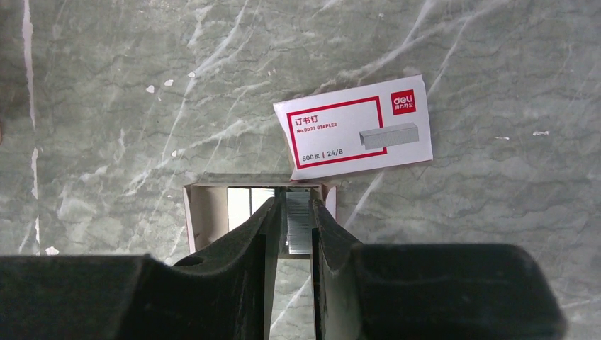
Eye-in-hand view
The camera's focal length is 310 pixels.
The distance between the lens and the surface at (104, 251) is 18.2 cm.
The segment joining the surface at (587, 146) and the surface at (32, 246) has a length of 30.9 cm.
The distance from the camera to the surface at (32, 246) is 18.7 cm.
Seen from the camera, the surface at (587, 146) lies at a depth of 14.3 cm.
Measured point to point, the surface at (433, 53) and the surface at (492, 84) are 3.1 cm apart.
Along the camera's viewing axis, the surface at (170, 137) is 16.4 cm out.
The distance from the camera to the surface at (368, 170) is 15.6 cm.
Seen from the camera, the surface at (492, 84) lies at a depth of 14.2 cm.
